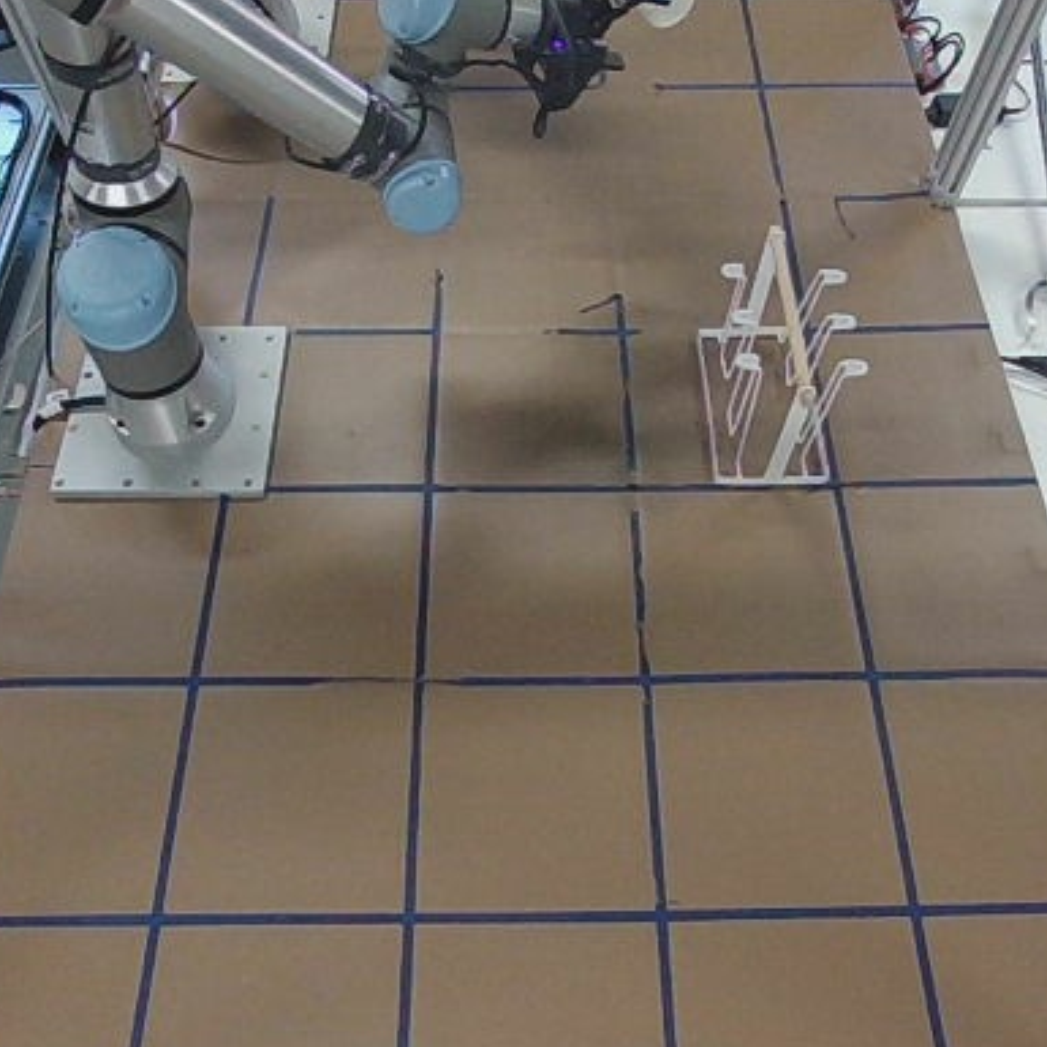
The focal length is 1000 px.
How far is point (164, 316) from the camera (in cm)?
104.9
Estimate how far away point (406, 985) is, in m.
0.915
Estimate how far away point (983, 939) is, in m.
0.929
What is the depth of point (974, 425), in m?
1.217
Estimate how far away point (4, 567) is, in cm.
114.3
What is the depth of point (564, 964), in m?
0.926
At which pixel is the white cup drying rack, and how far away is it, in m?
(792, 392), 1.025 m
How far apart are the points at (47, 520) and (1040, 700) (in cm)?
110.8
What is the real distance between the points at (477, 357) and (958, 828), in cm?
76.4
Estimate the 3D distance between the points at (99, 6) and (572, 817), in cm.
80.7
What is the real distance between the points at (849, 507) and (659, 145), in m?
0.649
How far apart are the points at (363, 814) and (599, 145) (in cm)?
101.3
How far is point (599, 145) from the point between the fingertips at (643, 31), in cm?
34.6
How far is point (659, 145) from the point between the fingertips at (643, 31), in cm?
34.9
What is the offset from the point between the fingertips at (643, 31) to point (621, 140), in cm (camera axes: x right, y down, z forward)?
1.0, -1.7, 35.3
